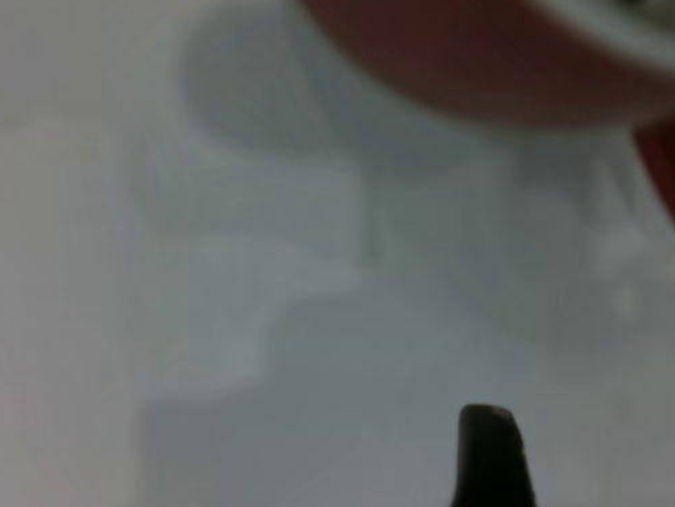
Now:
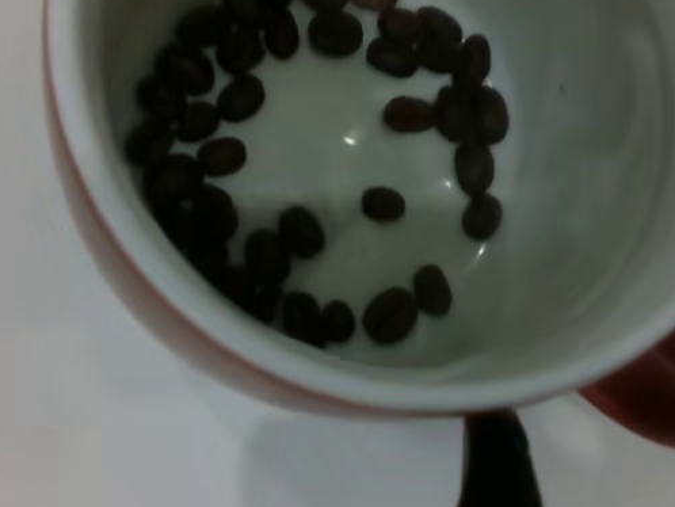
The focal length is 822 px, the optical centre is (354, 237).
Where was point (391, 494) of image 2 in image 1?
out of view
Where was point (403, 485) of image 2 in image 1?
out of view
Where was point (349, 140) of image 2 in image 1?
out of view
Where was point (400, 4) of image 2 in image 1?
out of view
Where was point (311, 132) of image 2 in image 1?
out of view
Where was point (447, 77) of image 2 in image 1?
out of view
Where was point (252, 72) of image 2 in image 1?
out of view
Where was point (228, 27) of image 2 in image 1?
out of view
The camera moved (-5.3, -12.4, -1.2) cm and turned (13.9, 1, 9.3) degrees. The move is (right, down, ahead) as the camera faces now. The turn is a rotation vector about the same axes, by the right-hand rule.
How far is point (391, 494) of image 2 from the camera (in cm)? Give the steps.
In image 1: out of view, so can't triangulate
Depth ~ 17.3 cm
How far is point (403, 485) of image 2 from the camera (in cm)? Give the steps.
In image 1: out of view, so can't triangulate
Depth ~ 17.3 cm
